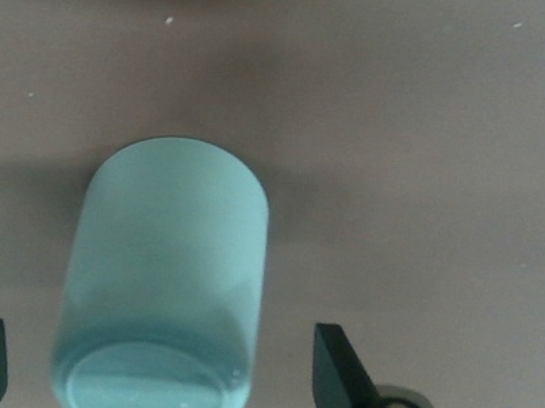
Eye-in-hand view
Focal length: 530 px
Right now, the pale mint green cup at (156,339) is 3 centimetres from the gripper tips.
